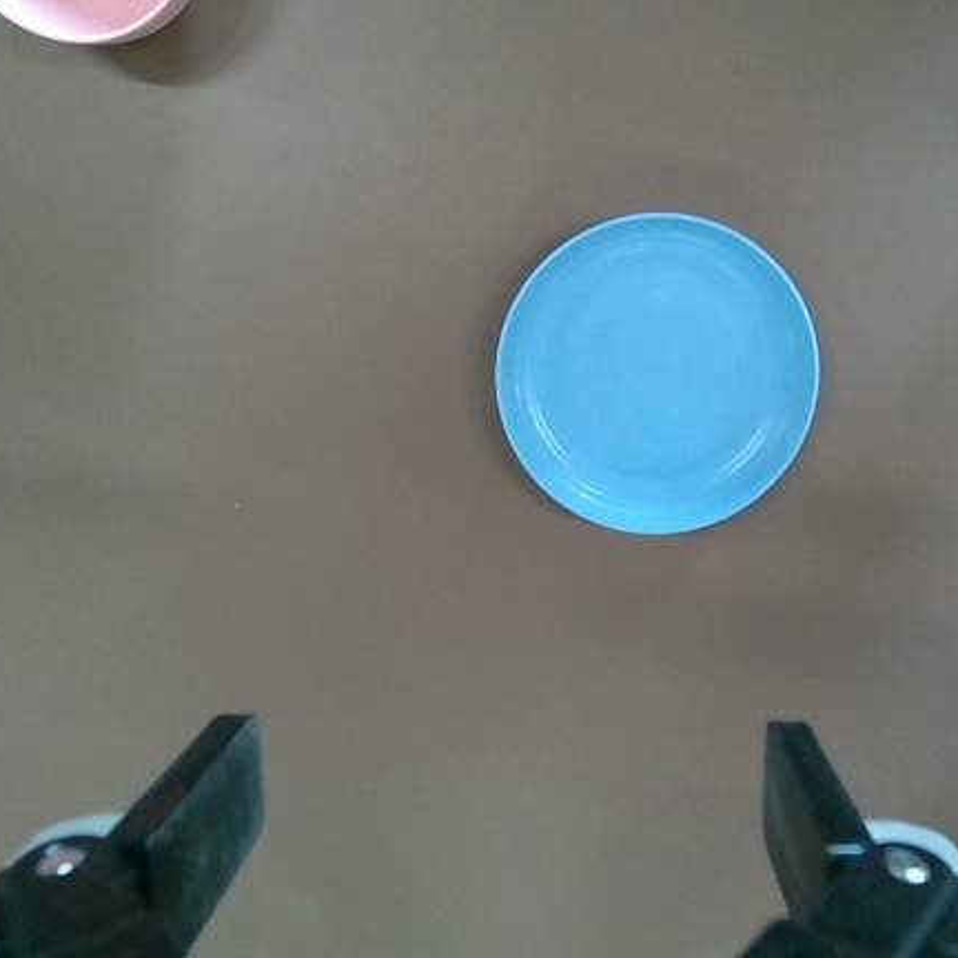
Q1. Is the blue plate at pixel (657, 349) more than 81mm in width?
A) No
B) Yes
A1. B

Q2. In which horizontal direction must the blue plate at pixel (657, 349) be translated to be centred in the frame?
A) left
B) right
A2. A

